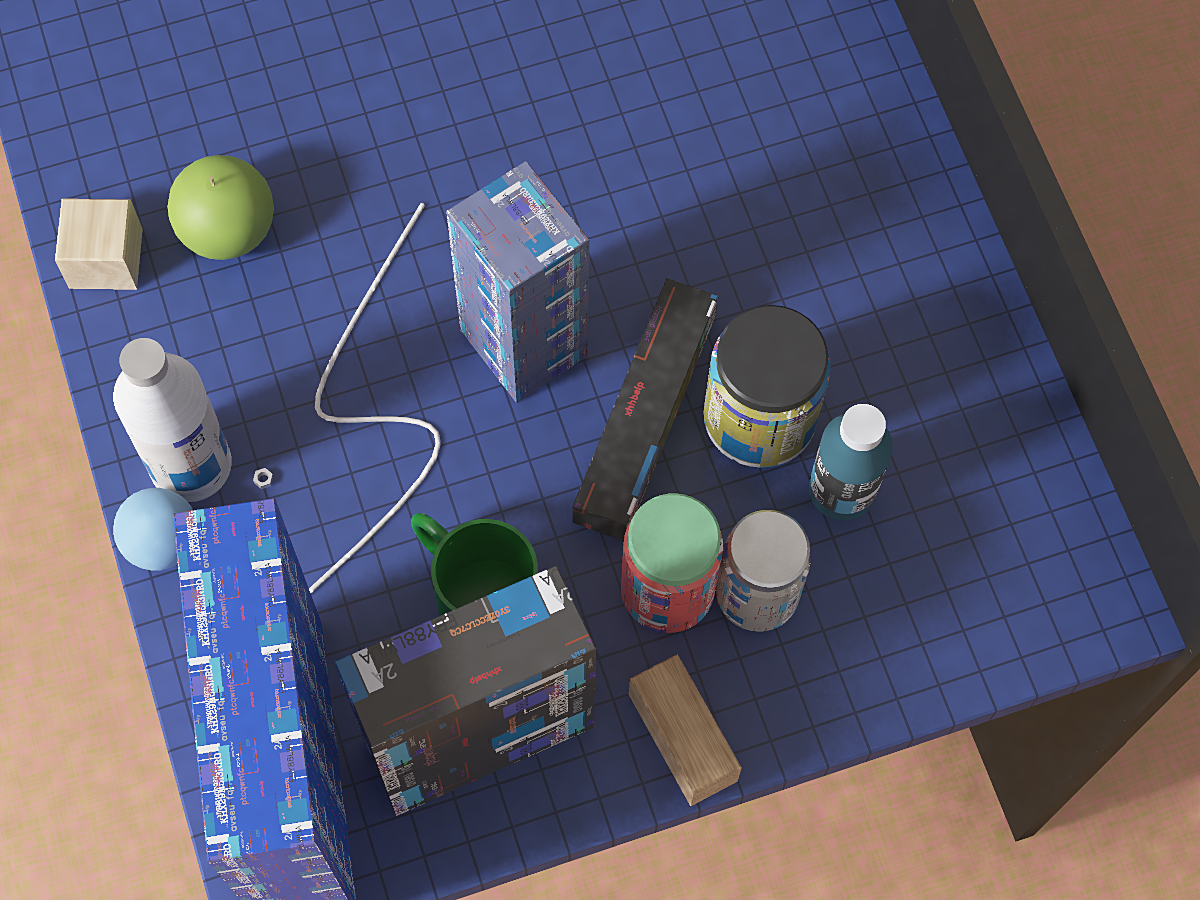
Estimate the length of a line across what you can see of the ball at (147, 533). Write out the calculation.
Actual span ≈ 5.7 cm
Opposite edges: (139, 566), (160, 488)
Apparent span = √((160 - 139)² + (566 - 488)²) = 81 px
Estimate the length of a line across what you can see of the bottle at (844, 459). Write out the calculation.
Actual span ≈ 4.9 cm
Opposite edges: (818, 450), (884, 473)
Apparent span = √((884 - 818)² + (473 - 450)²) = 70 px
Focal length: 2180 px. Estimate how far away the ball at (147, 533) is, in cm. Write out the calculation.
Depth = focal length · actual span / apparent span = 2180 · 5.7 / 81 = 153.4 cm
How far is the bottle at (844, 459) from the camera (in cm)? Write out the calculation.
Depth = focal length · actual span / apparent span = 2180 · 4.9 / 70 = 152.6 cm
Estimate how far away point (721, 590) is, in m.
1.549
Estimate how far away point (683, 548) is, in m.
1.473
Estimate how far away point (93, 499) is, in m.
2.326
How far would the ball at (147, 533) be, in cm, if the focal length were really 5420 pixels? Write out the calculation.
Depth = focal length · actual span / apparent span = 5420 · 5.7 / 81 = 381.4 cm
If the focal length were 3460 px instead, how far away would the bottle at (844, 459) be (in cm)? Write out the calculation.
Depth = focal length · actual span / apparent span = 3460 · 4.9 / 70 = 242.2 cm
